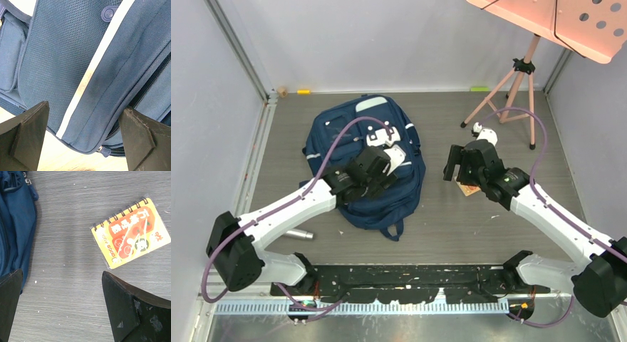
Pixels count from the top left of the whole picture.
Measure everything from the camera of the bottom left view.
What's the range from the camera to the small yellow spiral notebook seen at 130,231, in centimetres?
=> Depth: 25.5 centimetres.
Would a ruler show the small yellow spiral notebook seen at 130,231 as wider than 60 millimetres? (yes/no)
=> yes
